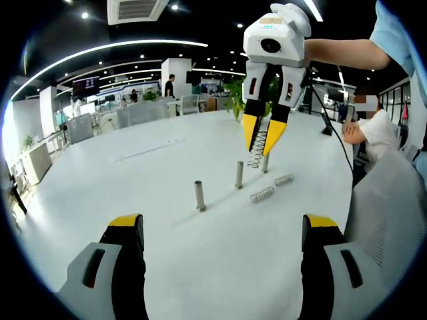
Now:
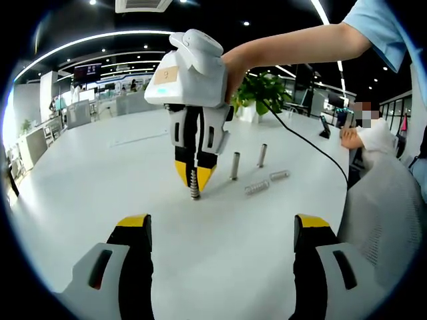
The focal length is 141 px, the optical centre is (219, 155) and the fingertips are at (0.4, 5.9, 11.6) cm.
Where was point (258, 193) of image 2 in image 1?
[263, 200]
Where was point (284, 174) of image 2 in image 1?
[289, 178]
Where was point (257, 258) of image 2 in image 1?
[264, 264]
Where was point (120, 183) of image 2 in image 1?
[127, 198]
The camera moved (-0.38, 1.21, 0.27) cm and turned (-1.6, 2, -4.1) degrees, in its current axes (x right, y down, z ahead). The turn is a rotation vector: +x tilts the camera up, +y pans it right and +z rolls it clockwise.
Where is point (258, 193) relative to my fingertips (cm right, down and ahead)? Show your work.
Same point in image 1: (263, 200)
Lens distortion: small
With the camera's turn undone = (263, 200) rotated by (1.6, -2, 4.1) degrees = (254, 198)
Disparity in y = 198 − 193 = 5 px, too small to triangulate
Depth by eye ≈ 25.1 cm
Right of the camera ≈ 7.3 cm
Down from the camera ≈ 7.1 cm
Offset = (right, down, depth) − fingertips = (7.3, 7.1, 25.1) − (0.4, 5.9, 11.6) = (6.9, 1.2, 13.5) cm
Between the fingers? no
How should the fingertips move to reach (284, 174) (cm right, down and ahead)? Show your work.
Same point in image 1: (289, 178)
Lens distortion: small
With the camera's turn undone = (289, 178) rotated by (1.6, -2, 4.1) degrees = (281, 178)
Disparity in y = 178 − 174 = 4 px, too small to triangulate
Depth by eye ≈ 29.6 cm
Right of the camera ≈ 14.9 cm
Down from the camera ≈ 4.2 cm
Offset = (right, down, depth) − fingertips = (14.9, 4.2, 29.6) − (0.4, 5.9, 11.6) = (14.5, -1.7, 18.0) cm
Between the fingers? no
